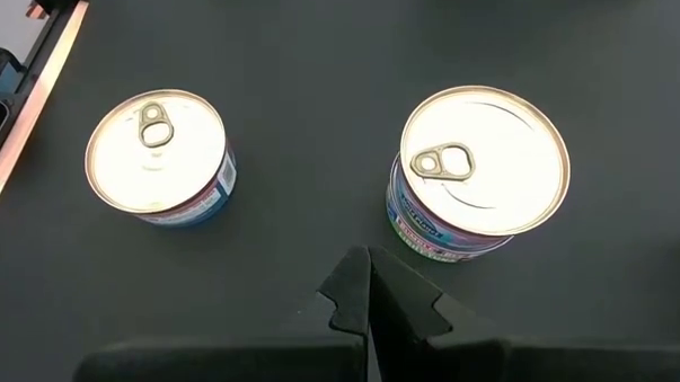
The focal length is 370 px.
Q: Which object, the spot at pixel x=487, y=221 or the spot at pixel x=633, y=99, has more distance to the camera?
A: spot at pixel x=633, y=99
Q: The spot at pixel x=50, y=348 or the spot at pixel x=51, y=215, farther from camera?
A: spot at pixel x=51, y=215
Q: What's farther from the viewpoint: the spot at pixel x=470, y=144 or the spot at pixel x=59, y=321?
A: spot at pixel x=59, y=321
